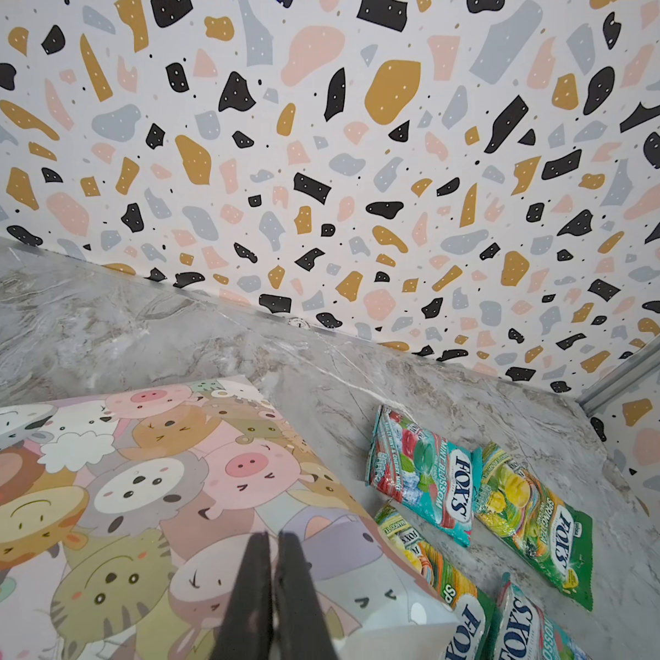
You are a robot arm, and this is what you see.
(1) The teal packet at (423,471) doesn't move. Which way, right or left, does the green packet at (548,530) need to travel in the image to reach it?
Solution: Left.
(2) Is a gripper opening of 7 cm too small to fit around the teal packet at (423,471)? Reply YES or NO.
Solution: YES.
